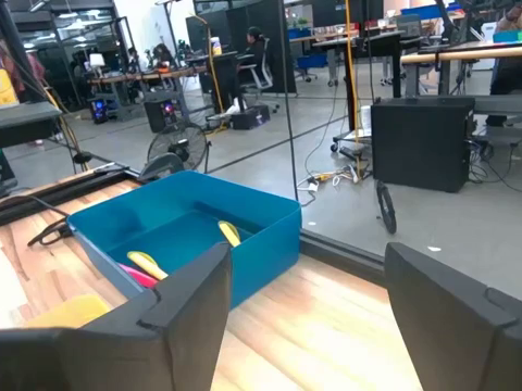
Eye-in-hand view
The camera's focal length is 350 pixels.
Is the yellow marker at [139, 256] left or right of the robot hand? left
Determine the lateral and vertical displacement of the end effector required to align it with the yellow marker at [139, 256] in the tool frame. left 17.9 cm; down 16.2 cm
